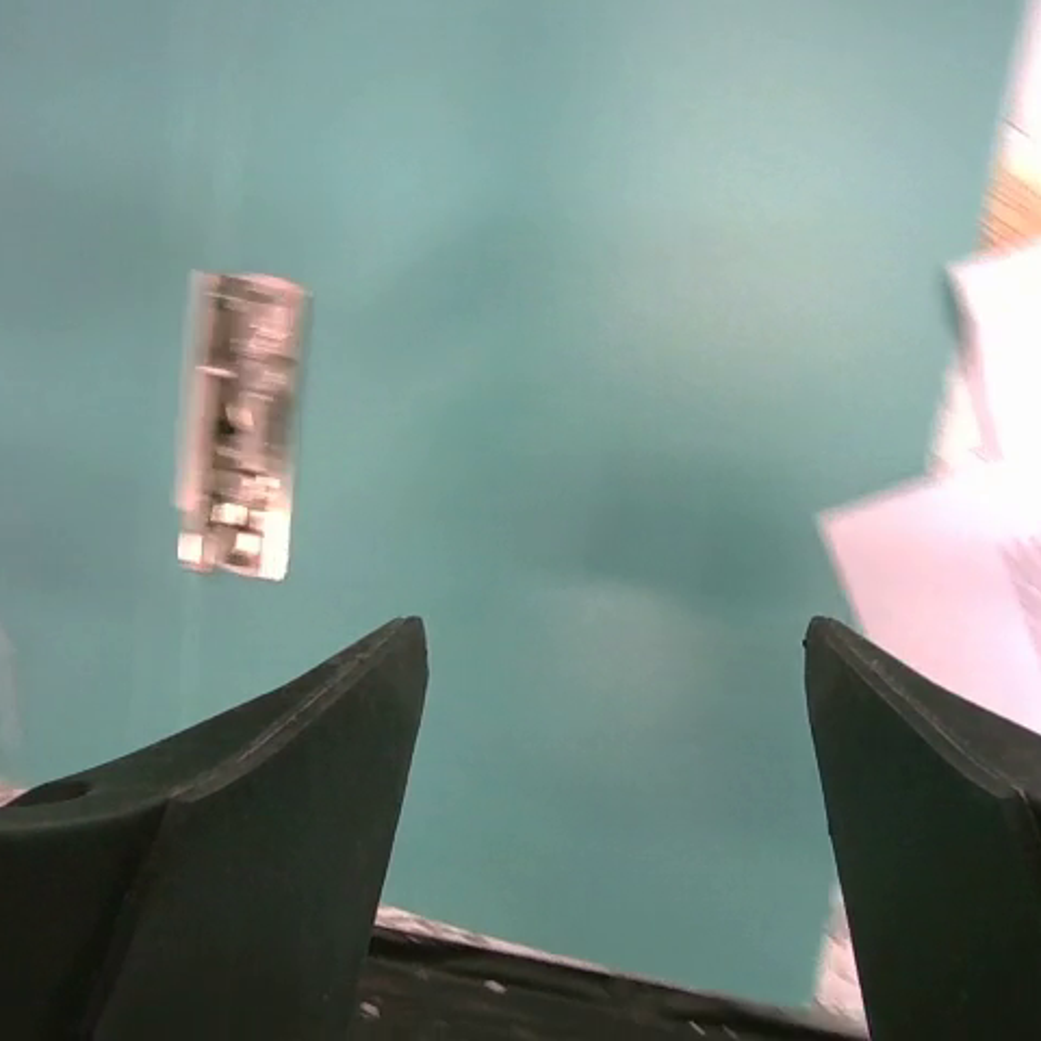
**Swinging the camera left or right: which one points it more away from the metal clip?**
Right

**Of the two upright gridlines in a rule-of-thirds overlay, which one, left or right, is more distant from the metal clip?**
Right

